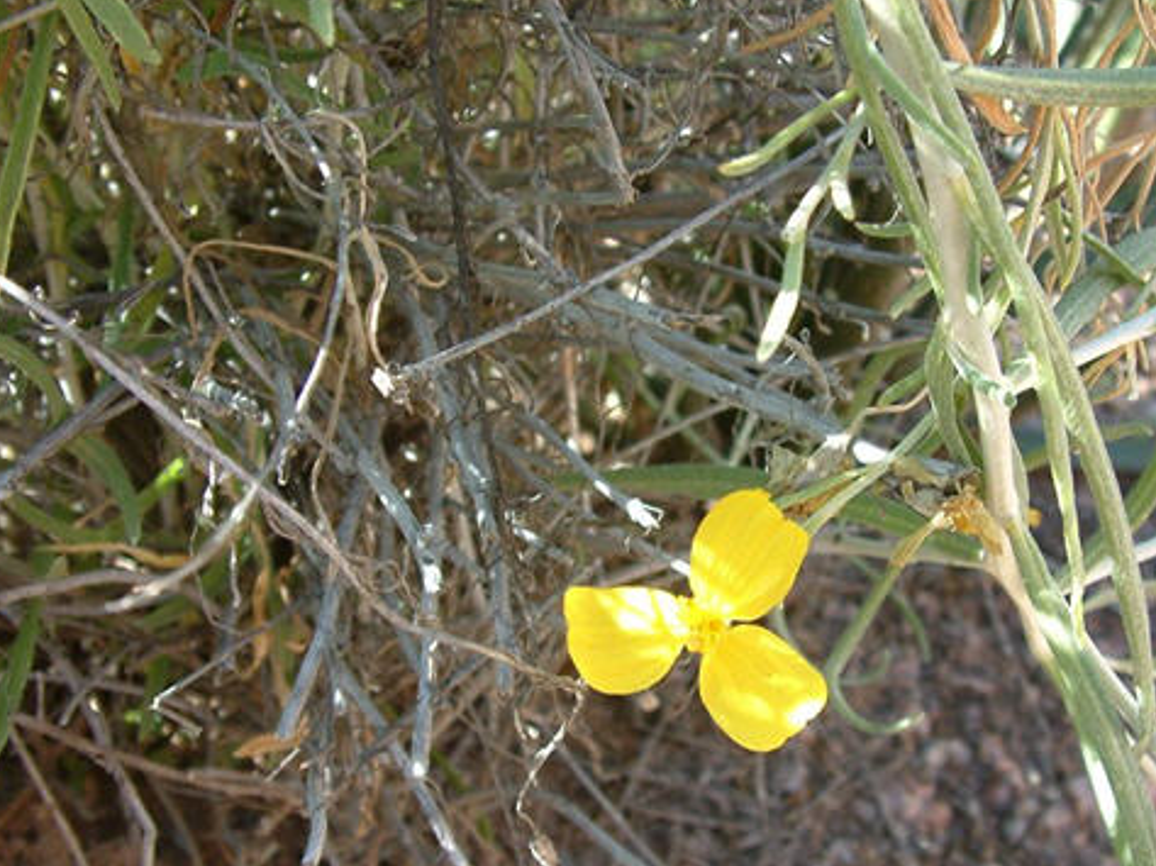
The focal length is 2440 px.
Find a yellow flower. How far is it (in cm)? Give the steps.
Pixel: (708, 628)
Endpoints: (569, 637), (786, 596)
Apparent size = sqrt((786 - 569)^2 + (637 - 596)^2) = 221 px
Actual size: about 2.6 cm
Distance from the camera = focal length * actual size / apparent size = 2440 * 2.6 / 221 = 28.7 cm
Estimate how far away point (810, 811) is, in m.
0.45
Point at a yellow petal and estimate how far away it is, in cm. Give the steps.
Pixel: (759, 686)
Endpoints: (713, 647), (801, 728)
Apparent size = sqrt((801 - 713)^2 + (728 - 647)^2) = 120 px
Actual size: about 1.4 cm
Distance from the camera = focal length * actual size / apparent size = 2440 * 1.4 / 120 = 28.5 cm
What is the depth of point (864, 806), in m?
0.45
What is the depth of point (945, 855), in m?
0.45
